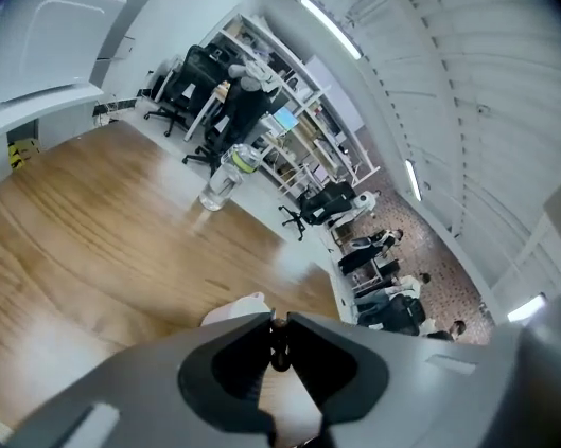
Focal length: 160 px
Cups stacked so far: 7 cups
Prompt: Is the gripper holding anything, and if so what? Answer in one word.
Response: nothing

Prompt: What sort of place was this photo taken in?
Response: It looks like an indoor workshop or office with desks, shelves and rolling chairs.

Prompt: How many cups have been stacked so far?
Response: 7 cups

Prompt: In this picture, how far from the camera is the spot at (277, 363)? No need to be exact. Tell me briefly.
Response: 81 millimeters from the camera.

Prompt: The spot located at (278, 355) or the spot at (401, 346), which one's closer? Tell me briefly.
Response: The spot at (401, 346), it seems.

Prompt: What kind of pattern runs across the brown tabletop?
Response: wood grain

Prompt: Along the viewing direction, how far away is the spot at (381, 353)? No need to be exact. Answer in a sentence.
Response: It's about 42 millimeters away.

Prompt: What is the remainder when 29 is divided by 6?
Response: 5

